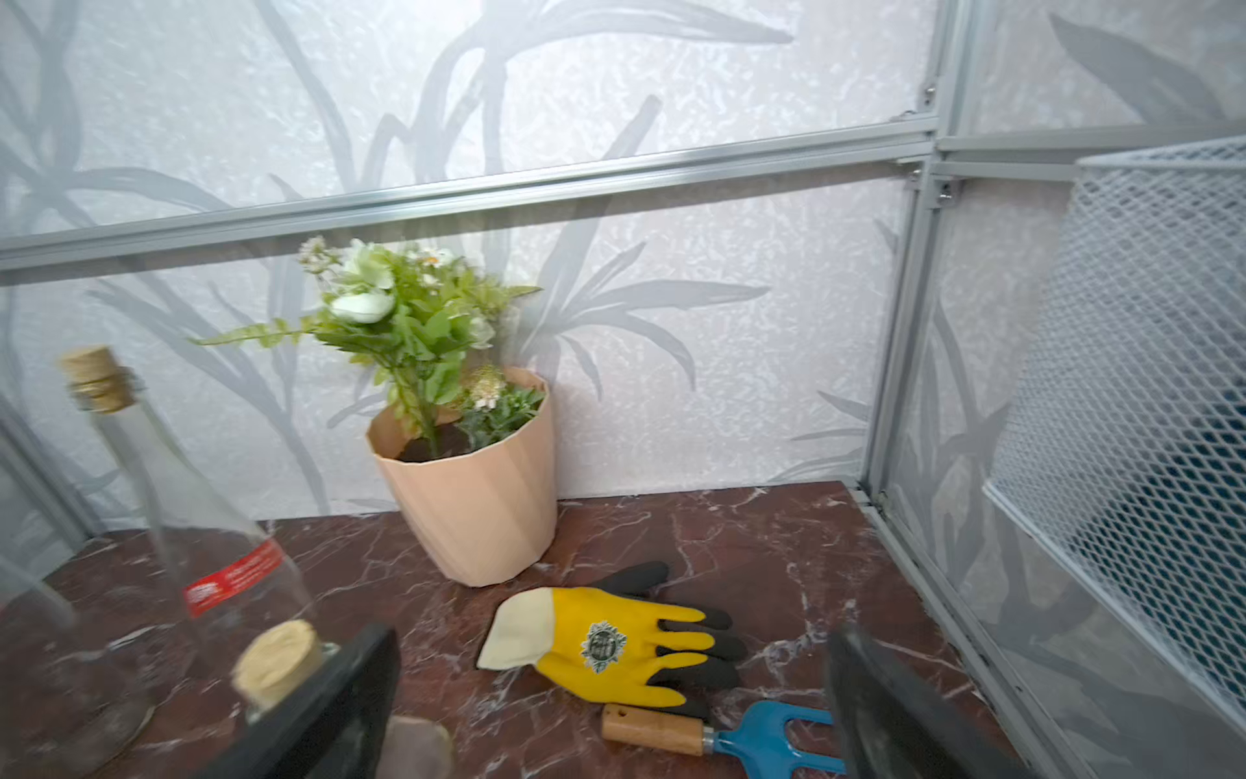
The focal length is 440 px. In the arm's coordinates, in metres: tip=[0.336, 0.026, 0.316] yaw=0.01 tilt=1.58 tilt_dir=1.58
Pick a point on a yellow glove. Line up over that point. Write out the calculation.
Yellow glove: pixel (607, 640)
Spot straight below the gripper: below the picture
Offset right in the picture ≈ -0.046 m
Offset up in the picture ≈ 0.212 m
Picture right, in the arm's axes = (cos(yaw), sin(yaw)) = (cos(0.01), sin(0.01)) = (1.000, 0.010)
Picture up, in the arm's axes = (-sin(yaw), cos(yaw)) = (-0.010, 1.000)
Move = offset right × picture right + offset up × picture up = -0.046 × (1.000, 0.010) + 0.212 × (-0.010, 1.000) = (-0.048, 0.212) m
Target = tip + move = (0.336, 0.026) + (-0.048, 0.212) = (0.288, 0.238) m
Distance to move = √((-0.048)² + 0.212²) = 0.217 m
Lined up before the move (within 0.02 m)? 0.217 ≥ 0.02, so no
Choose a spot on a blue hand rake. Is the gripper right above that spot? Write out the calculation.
Blue hand rake: pixel (741, 742)
Spot straight below the gripper: below the picture
Offset right in the picture ≈ 0.058 m
Offset up in the picture ≈ 0.130 m
Picture right, in the arm's axes = (cos(yaw), sin(yaw)) = (cos(0.01), sin(0.01)) = (1.000, 0.010)
Picture up, in the arm's axes = (-sin(yaw), cos(yaw)) = (-0.010, 1.000)
Move = offset right × picture right + offset up × picture up = 0.058 × (1.000, 0.010) + 0.130 × (-0.010, 1.000) = (0.057, 0.131) m
Target = tip + move = (0.336, 0.026) + (0.057, 0.131) = (0.393, 0.157) m
Distance to move = √(0.057² + 0.131²) = 0.143 m
Lined up (within 0.02 m)? 0.143 ≥ 0.02, so no
